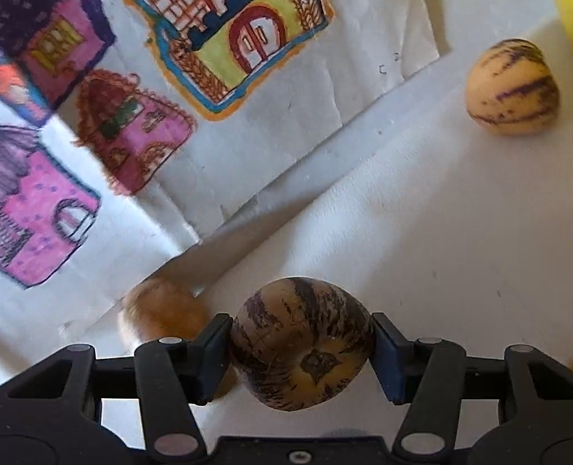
Question: quick q: the dark-striped fruit at pixel x=301, y=344 farther from cam than the spot at x=178, y=118?
Answer: No.

Question: Looking at this photo, is the spot at x=201, y=385 farther from the camera than the desk at pixel x=465, y=240?
Answer: No.

Question: Which sits closer to the camera, the spot at x=146, y=137 or the spot at x=9, y=22, in this frame?
Answer: spot at x=9, y=22

Question: From the camera's point of view, is the spot at x=383, y=218 more than 14cm away?
Answer: Yes.

Question: For the spot at x=524, y=450 and the spot at x=342, y=72, whose distance to the camera is larger?
Answer: spot at x=342, y=72

